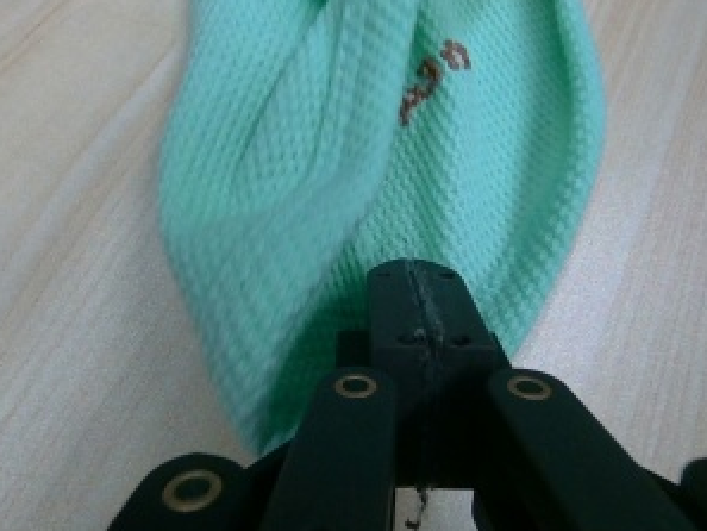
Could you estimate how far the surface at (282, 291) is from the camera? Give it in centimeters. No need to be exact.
9 cm

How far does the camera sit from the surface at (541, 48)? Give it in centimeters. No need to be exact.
12 cm

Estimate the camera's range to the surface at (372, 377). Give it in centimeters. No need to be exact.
7 cm

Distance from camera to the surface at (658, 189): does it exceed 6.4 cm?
Yes

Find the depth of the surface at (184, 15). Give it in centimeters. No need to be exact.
13 cm

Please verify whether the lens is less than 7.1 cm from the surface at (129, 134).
No

